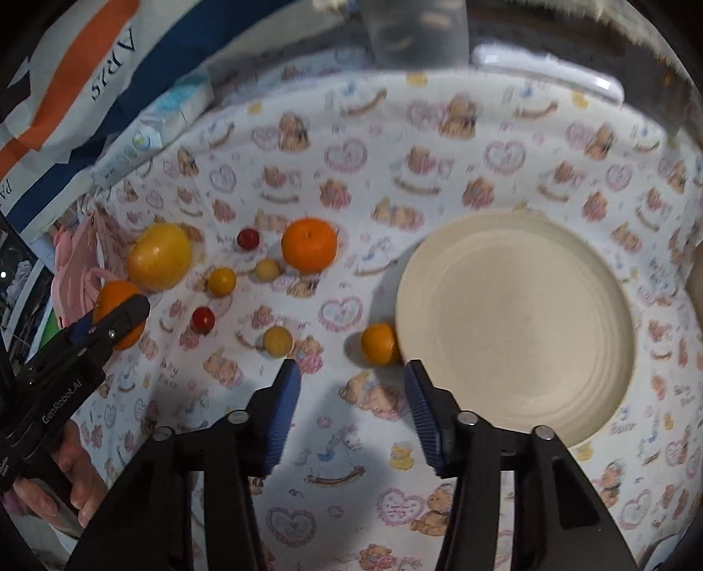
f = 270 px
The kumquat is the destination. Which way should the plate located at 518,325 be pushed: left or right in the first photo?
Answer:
left
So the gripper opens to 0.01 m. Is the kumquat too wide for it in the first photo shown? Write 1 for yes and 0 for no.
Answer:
1
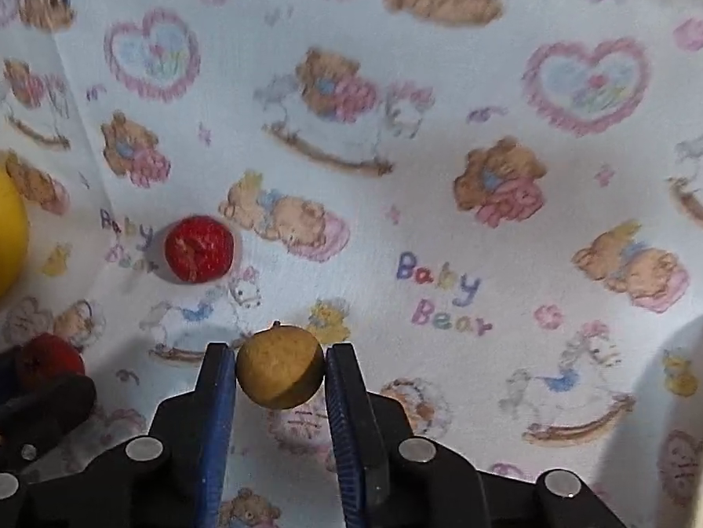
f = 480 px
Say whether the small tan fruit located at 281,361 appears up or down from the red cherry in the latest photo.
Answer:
down
